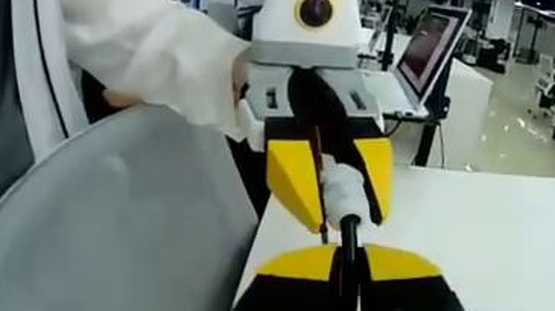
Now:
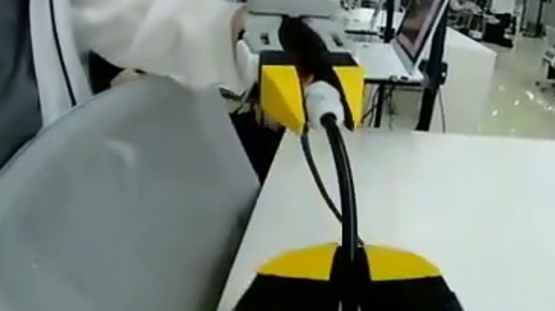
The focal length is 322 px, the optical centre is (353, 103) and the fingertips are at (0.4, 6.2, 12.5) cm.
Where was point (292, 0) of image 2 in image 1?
[304, 48]
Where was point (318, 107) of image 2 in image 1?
[339, 205]
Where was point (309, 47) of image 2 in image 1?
[324, 110]
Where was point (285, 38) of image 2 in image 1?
[295, 95]
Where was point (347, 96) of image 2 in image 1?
[372, 178]
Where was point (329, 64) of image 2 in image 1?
[349, 135]
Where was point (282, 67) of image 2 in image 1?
[292, 143]
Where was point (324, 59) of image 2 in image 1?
[343, 127]
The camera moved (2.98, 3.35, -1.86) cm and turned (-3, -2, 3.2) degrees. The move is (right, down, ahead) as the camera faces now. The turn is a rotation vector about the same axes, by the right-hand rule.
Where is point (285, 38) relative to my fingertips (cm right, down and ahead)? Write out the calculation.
In image 1: (295, 95)
Lens distortion: small
Corrected for the turn = (295, 95) rotated by (3, 2, -3.2) degrees = (306, 81)
Parallax in y = 81 - 38 = 43 px
Pixels from centre = 81 - 103 = -22 px
Depth = (focal length × move down - pixels from centre × move ahead) / parallax = (322 × 3.35 - (-22) × (-1.86)) / 43 = (1078.7 - 40.92) / 43 = 1037.78 / 43 = 24.1 cm
Right of the camera ≈ -5.3 cm
Down from the camera ≈ -5.0 cm
Offset = (right, down, depth) - fingertips = (-5.3, -5.0, 24.1) - (0.4, 6.2, 12.5) = (-5.7, -11.2, 11.6) cm
Is that point where the fingertips would close? no
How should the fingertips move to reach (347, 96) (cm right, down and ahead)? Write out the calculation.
In image 1: (372, 178)
Lens distortion: small
Corrected for the turn = (372, 178) rotated by (3, 2, -3.2) degrees = (387, 159)
Parallax in y = 159 - 96 = 63 px
Pixels from centre = 159 - 103 = 56 px
Depth = (focal length × move down - pixels from centre × move ahead) / parallax = (322 × 3.35 - 56 × (-1.86)) / 63 = (1078.7 - (-104.16)) / 63 = 1182.86 / 63 = 18.8 cm
Right of the camera = (x - centre x) × depth / focal length = (347 - 353) × 18.8 / 322 = -0.4 cm
Down from the camera = (y - centre y) × depth / focal length = (96 - 103) × 18.8 / 322 = -0.4 cm
Offset = (right, down, depth) - fingertips = (-0.4, -0.4, 18.8) - (0.4, 6.2, 12.5) = (-0.8, -6.6, 6.3) cm
Is that point where the fingertips would close? no
